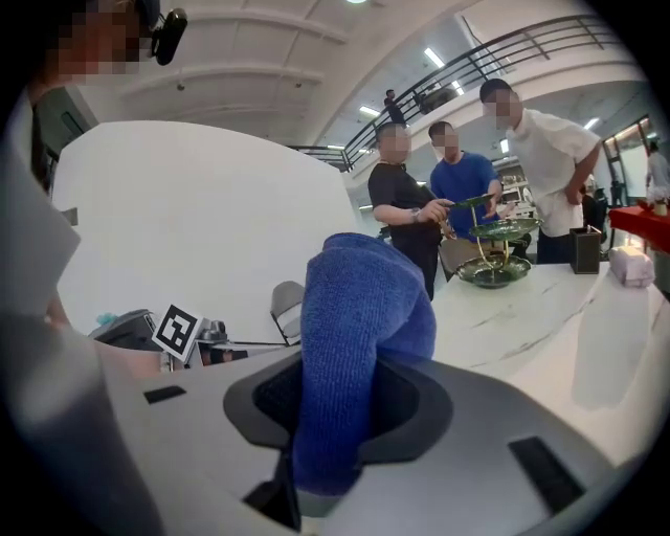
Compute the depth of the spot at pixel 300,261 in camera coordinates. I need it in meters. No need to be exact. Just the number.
1.7
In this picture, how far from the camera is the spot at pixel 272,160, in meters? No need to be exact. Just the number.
1.5
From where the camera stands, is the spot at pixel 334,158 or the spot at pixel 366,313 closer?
spot at pixel 366,313
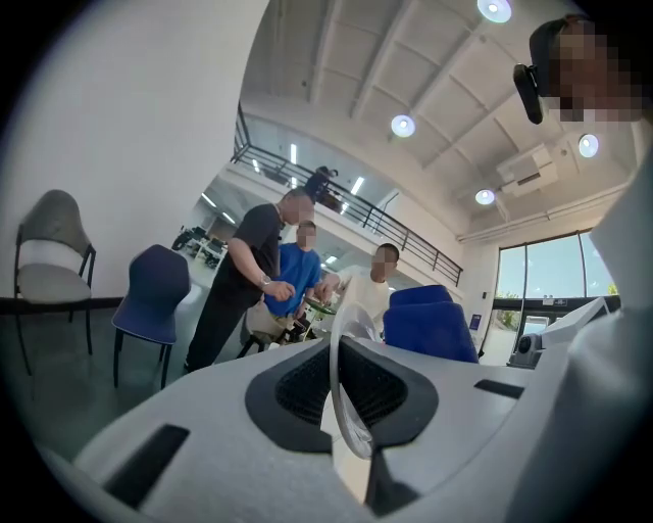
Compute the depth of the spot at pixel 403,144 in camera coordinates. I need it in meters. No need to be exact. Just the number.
4.1
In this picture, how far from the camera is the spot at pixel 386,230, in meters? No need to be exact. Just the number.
4.1
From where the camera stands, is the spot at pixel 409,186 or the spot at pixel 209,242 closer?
spot at pixel 409,186
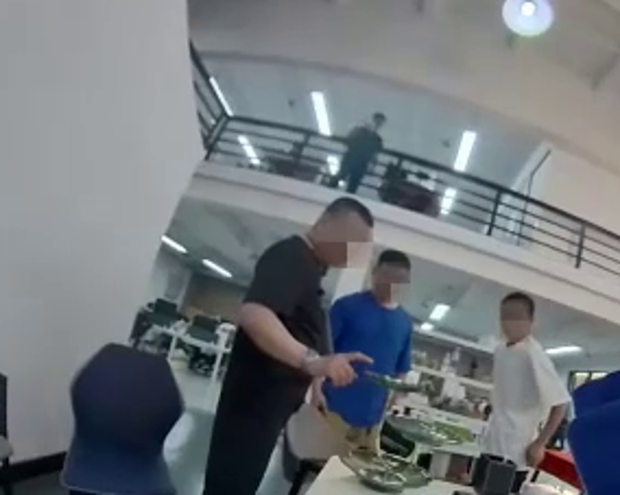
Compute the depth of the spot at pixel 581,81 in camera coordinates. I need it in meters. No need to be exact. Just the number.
4.0
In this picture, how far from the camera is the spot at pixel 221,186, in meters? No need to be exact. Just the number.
4.4
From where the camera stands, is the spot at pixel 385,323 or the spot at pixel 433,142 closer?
spot at pixel 385,323
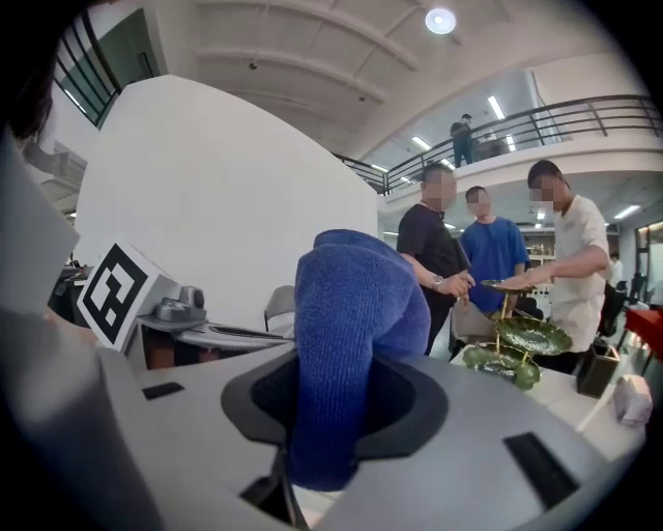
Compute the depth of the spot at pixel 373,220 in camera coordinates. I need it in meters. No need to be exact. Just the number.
2.1
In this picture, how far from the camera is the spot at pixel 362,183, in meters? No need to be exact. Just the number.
2.0
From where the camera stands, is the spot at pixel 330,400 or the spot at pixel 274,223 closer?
spot at pixel 330,400
